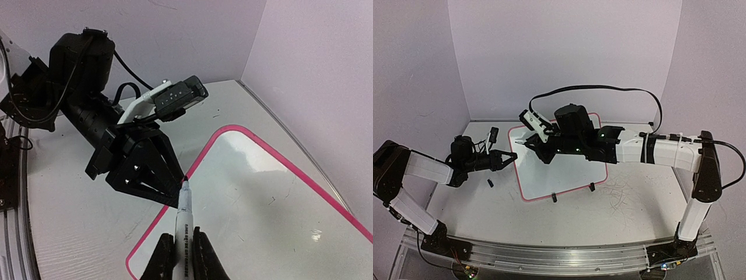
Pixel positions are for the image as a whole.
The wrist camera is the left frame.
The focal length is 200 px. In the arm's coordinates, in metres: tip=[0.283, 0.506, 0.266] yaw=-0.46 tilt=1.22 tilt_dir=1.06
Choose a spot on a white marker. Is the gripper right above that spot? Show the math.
White marker: pixel (185, 224)
Where the gripper would land: (186, 240)
Gap right in the picture ≈ 0.000 m
Gap up in the picture ≈ 0.008 m
Picture right, in the arm's axes = (cos(yaw), sin(yaw)) = (cos(-0.46), sin(-0.46)) = (0.896, -0.444)
Picture up, in the arm's axes = (-sin(yaw), cos(yaw)) = (0.444, 0.896)
Move = gap right × picture right + gap up × picture up = 0.000 × (0.896, -0.444) + 0.008 × (0.444, 0.896) = (0.004, 0.007) m
Goal = tip + move = (0.283, 0.506) + (0.004, 0.007) = (0.287, 0.513) m
Distance to move = √(0.004² + 0.007²) = 0.008 m
Lined up (within 0.02 m)? 0.008 < 0.02, so yes
